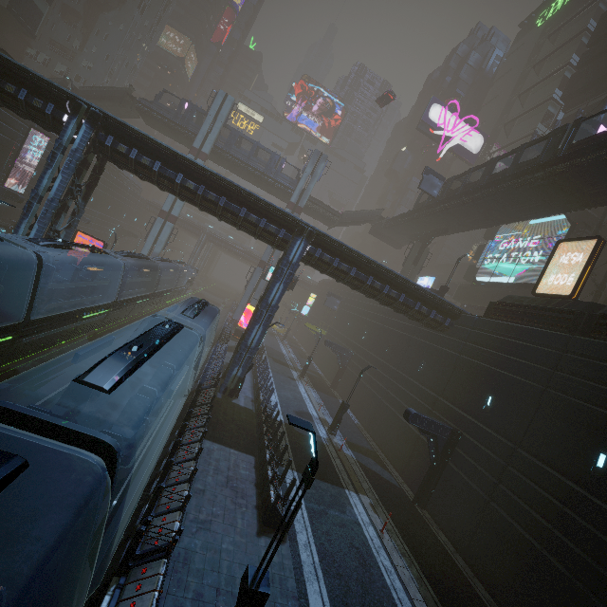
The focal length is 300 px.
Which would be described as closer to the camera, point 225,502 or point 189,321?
point 225,502

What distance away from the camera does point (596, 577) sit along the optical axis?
33.9 feet

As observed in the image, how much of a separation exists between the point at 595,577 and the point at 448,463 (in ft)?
23.9

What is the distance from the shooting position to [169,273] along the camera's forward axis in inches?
1315

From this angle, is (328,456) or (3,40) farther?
(3,40)

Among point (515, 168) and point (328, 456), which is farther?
point (515, 168)

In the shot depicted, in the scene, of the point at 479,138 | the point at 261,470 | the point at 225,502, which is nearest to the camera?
the point at 225,502

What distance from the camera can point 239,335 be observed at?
36438mm

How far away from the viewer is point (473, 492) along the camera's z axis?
1537 centimetres

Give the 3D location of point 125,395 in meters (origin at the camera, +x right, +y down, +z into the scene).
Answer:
(-5.07, 2.64, 8.65)

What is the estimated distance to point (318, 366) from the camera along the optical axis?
44281 millimetres

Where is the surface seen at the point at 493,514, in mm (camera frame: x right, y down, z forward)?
(8826, 9794, 14086)

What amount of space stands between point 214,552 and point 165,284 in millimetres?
30639

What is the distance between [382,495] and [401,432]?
6.21m

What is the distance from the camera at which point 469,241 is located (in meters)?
50.2

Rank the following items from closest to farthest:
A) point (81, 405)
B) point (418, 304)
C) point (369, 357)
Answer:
point (81, 405)
point (418, 304)
point (369, 357)

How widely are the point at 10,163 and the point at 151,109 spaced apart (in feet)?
56.0

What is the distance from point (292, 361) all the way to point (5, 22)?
6087 centimetres

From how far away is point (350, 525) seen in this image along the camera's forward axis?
12.9 m

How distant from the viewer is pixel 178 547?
849 cm

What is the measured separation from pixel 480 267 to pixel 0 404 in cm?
4301

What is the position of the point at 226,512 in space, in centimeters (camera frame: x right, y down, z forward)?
(-267, 721, 1047)

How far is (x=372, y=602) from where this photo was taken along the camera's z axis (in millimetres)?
9766
